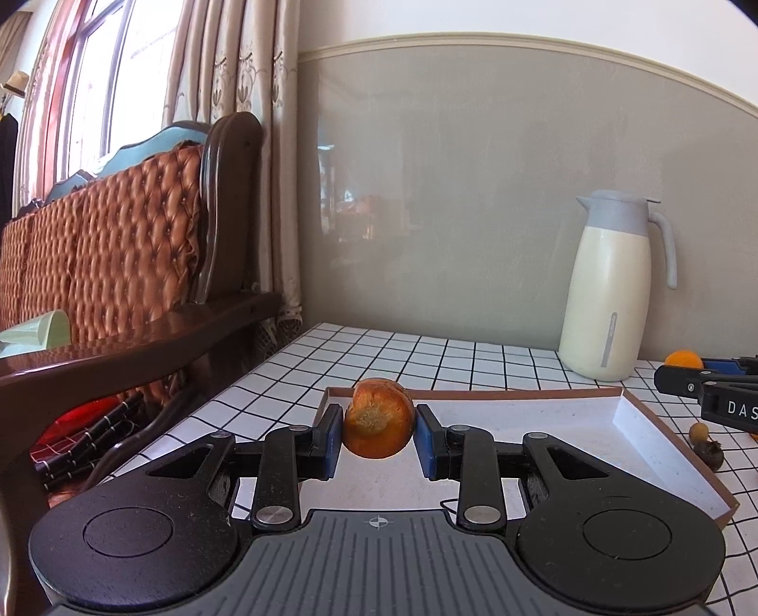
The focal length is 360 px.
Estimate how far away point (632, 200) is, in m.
0.376
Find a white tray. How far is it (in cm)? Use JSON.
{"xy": [606, 422], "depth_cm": 33.8}
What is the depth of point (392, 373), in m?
0.482
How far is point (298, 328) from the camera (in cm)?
70.1
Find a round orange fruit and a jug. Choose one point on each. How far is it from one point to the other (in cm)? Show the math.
Round orange fruit: at (380, 418), depth ~ 13.2 cm
Jug: at (609, 292), depth ~ 41.5 cm
Gap in the image plane ~ 32.7 cm
Depth gap = 41.5 - 13.2 = 28.3 cm
Total distance = sqrt(gap in the image plane**2 + depth gap**2) = sqrt(32.7**2 + 28.3**2) = 43.2 cm
